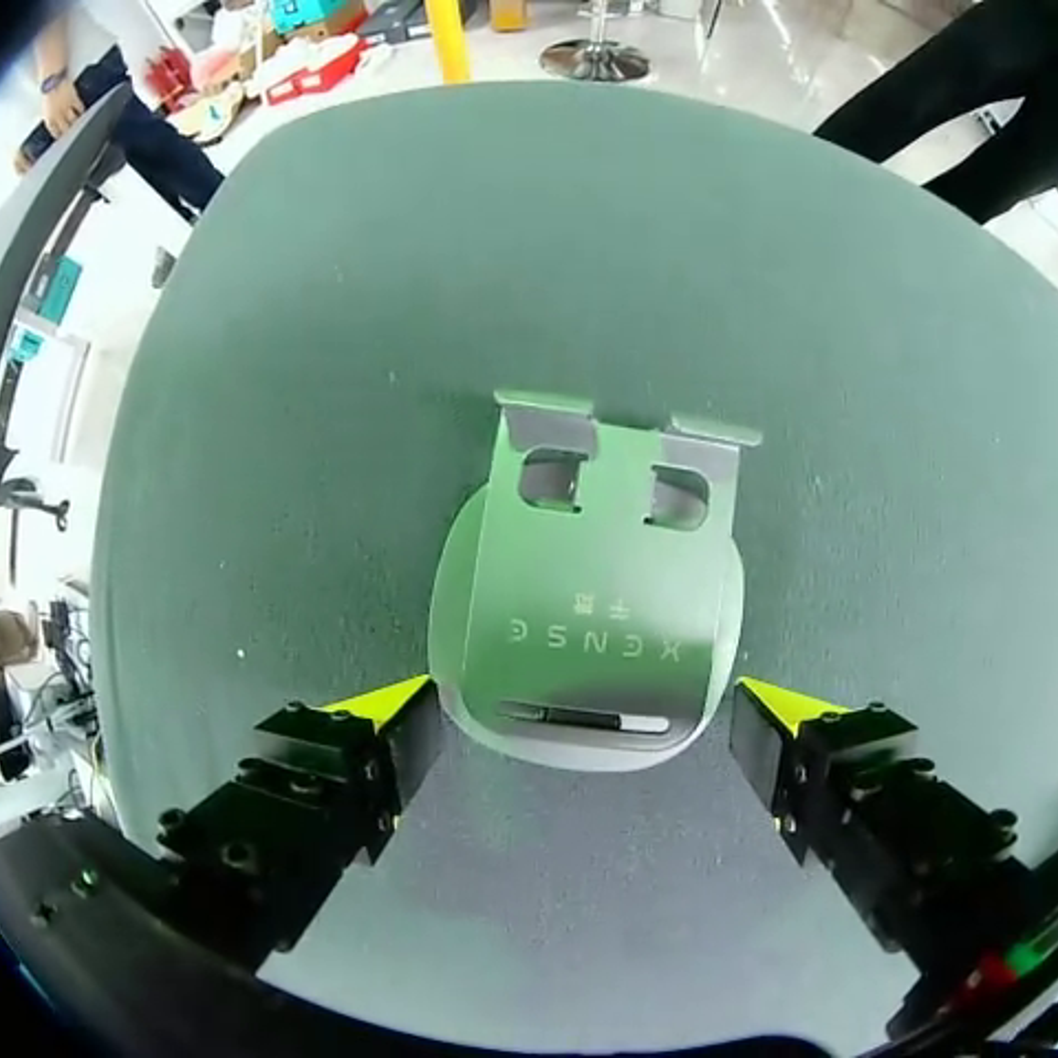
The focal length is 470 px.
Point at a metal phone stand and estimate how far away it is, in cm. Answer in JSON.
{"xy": [587, 596], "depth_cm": 10.4}
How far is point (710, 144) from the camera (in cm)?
13.7
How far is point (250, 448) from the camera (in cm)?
11.9
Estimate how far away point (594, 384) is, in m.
0.126
